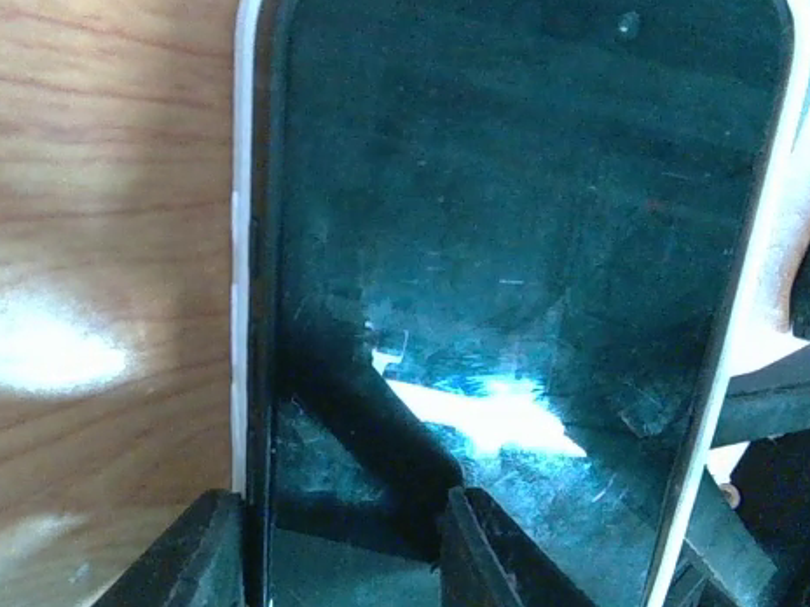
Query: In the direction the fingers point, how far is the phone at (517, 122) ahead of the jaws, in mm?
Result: approximately 15 mm
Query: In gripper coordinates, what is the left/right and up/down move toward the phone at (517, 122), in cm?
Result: right by 2.2 cm and up by 5.4 cm
